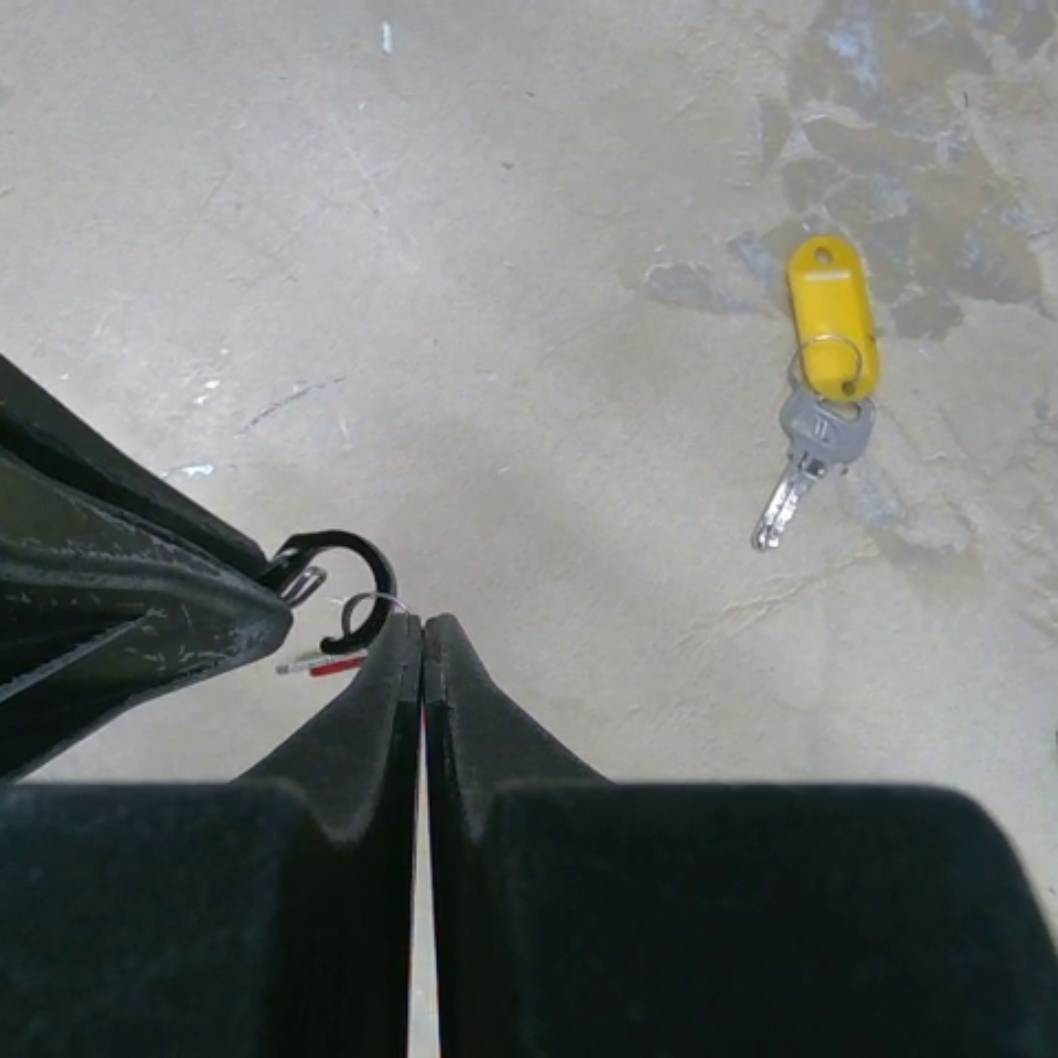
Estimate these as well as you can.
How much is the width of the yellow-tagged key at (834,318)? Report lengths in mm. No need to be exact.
Best guess: 21 mm.
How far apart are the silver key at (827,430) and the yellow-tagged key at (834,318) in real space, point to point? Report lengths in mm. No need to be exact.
Around 32 mm, point to point.
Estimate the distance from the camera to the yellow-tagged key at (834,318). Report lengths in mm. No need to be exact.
I'd say 245 mm.
